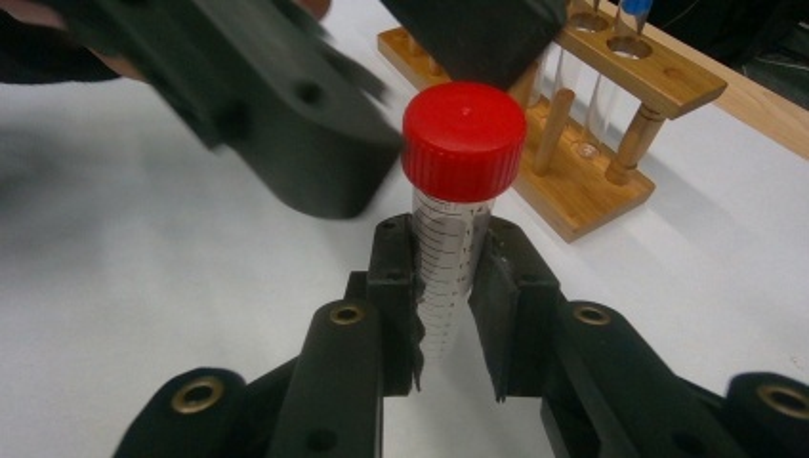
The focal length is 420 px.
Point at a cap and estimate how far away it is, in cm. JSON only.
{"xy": [464, 119], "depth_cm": 5.8}
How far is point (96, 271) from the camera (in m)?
0.23
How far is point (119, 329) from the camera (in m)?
0.21
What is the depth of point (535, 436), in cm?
18.0
